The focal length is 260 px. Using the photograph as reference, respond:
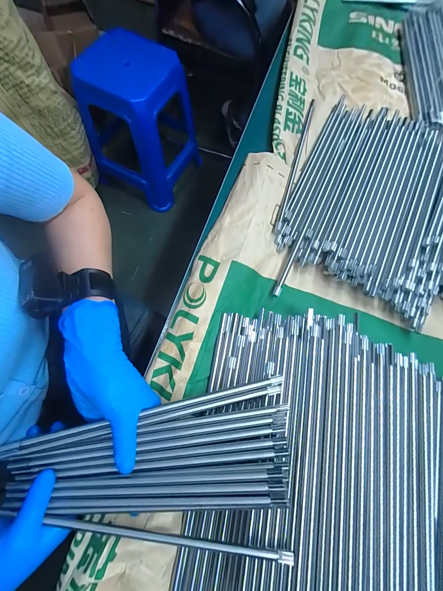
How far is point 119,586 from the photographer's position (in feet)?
0.778

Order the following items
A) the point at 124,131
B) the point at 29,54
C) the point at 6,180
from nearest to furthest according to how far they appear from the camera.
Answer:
the point at 6,180 → the point at 29,54 → the point at 124,131

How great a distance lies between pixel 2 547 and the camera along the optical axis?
0.237 meters

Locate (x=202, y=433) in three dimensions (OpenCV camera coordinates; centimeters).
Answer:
(-1.8, 13.1, 24.9)

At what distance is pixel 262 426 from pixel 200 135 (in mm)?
1428

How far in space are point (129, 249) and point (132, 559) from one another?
119.3 centimetres

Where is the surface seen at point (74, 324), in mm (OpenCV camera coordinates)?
(-149, 29, 265)

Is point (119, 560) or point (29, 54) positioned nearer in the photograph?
point (119, 560)

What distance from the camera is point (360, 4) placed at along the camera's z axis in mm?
574

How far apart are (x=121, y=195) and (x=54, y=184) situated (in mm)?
1006

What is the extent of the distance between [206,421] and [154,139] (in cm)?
105.1

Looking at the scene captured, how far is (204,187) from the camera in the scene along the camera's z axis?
1.552m

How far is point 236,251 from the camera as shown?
331mm

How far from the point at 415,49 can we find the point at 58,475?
2.848ft

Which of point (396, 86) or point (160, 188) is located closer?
point (396, 86)

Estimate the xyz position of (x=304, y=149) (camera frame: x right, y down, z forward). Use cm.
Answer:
(13.2, -23.2, 41.8)

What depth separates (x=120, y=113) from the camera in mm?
894

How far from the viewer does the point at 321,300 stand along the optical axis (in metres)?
0.342

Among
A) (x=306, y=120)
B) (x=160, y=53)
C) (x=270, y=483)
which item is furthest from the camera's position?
(x=160, y=53)

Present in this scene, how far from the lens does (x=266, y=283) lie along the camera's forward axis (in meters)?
0.340

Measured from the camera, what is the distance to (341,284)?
0.350 meters

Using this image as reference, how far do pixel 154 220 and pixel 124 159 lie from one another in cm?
33.9

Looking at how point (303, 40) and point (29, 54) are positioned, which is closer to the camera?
point (303, 40)
